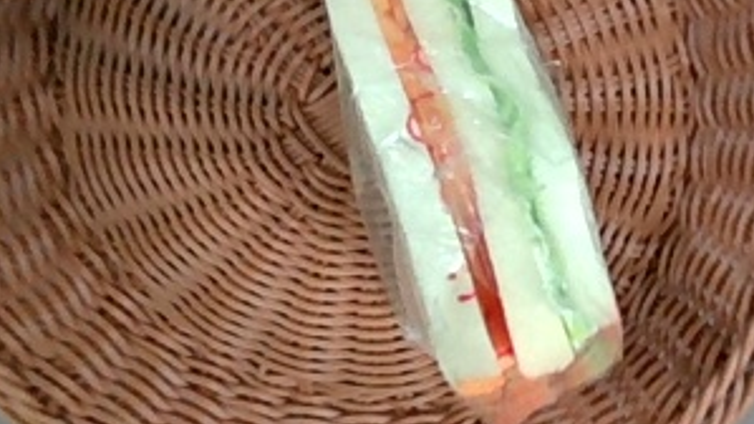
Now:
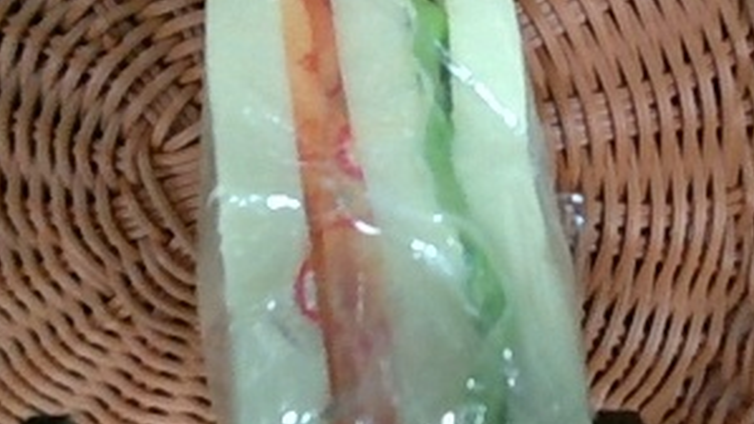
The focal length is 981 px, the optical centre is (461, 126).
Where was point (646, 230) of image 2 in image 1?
[619, 92]
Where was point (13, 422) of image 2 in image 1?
[243, 303]
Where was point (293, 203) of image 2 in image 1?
[397, 88]
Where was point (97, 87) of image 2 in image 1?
[259, 72]
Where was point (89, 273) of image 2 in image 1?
[274, 193]
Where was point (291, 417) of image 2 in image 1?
[417, 186]
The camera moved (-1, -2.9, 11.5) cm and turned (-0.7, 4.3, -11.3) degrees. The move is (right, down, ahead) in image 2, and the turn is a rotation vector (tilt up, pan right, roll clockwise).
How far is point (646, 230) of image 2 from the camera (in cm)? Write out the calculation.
In image 1: (619, 92)
Lens distortion: small
With the camera's turn undone = (619, 92) rotated by (0.7, -4.3, 11.3) degrees = (549, 105)
Disparity in y = 105 − 230 = -125 px
Pixels from centre = 105 − 126 = -21 px
Depth = (focal length × move down − pixels from centre × move ahead) ÷ disparity = (981 × (-2.9) − (-21) × 11.5) ÷ (-125) = (-2844.9 − (-241.5)) ÷ (-125) = -2603.4 ÷ (-125) = 20.8 cm
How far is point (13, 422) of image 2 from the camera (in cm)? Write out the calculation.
In image 1: (243, 303)
Lens distortion: small
With the camera's turn undone = (243, 303) rotated by (0.7, -4.3, 11.3) degrees = (135, 240)
Disparity in y = 240 − 422 = -182 px
Pixels from centre = 240 − 126 = 114 px
Depth = (focal length × move down − pixels from centre × move ahead) ÷ disparity = (981 × (-2.9) − 114 × 11.5) ÷ (-182) = (-2844.9 − 1311) ÷ (-182) = -4155.9 ÷ (-182) = 22.8 cm
